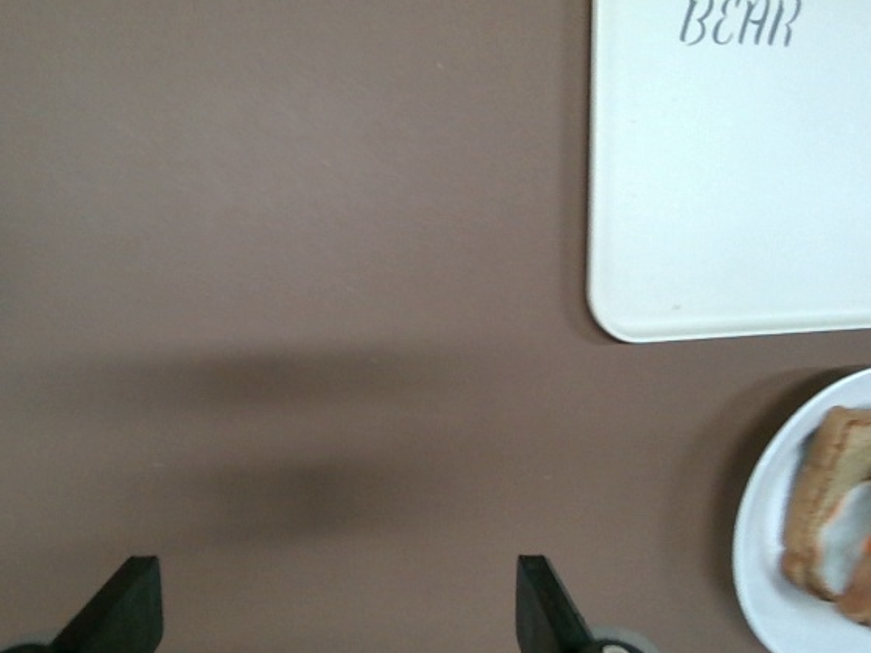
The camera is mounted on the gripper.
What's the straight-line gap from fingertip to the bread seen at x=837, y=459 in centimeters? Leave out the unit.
37.0
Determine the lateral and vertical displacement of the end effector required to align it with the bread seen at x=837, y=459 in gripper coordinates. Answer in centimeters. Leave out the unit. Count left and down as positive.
(-30.1, +3.1)
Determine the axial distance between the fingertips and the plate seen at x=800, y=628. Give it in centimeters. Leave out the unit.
24.8
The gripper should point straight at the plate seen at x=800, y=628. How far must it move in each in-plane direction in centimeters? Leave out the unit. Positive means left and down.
(-31.0, +16.5)
